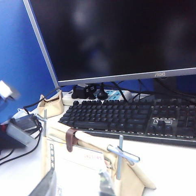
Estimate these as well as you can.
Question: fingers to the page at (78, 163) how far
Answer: 0.22 metres

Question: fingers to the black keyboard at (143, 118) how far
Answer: 0.41 metres

